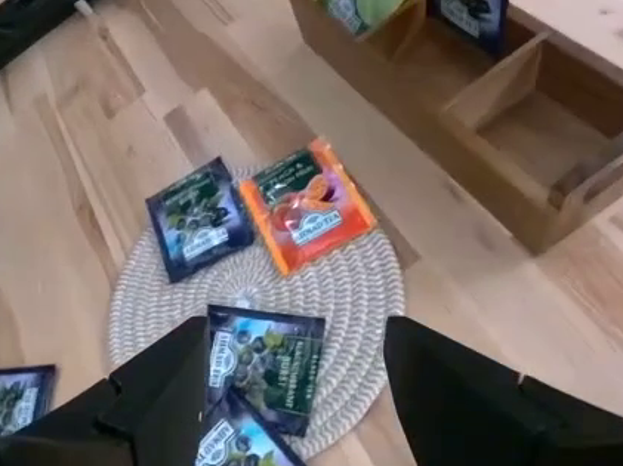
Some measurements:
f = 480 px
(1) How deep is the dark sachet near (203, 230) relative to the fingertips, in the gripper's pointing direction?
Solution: 0.215m
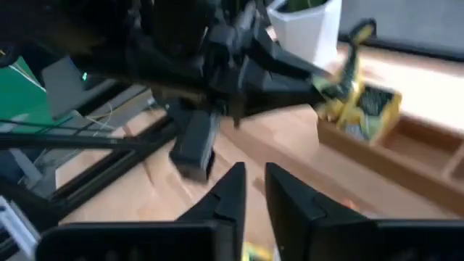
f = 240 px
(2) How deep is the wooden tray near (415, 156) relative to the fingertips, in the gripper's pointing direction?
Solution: 0.189m
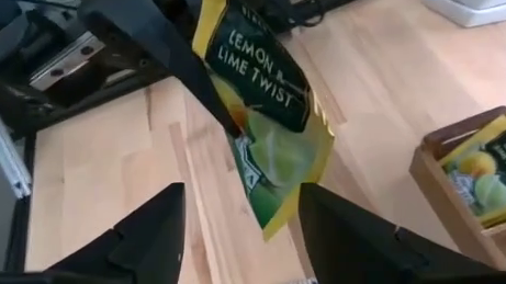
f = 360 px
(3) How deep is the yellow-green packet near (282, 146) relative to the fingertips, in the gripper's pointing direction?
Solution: 0.011m
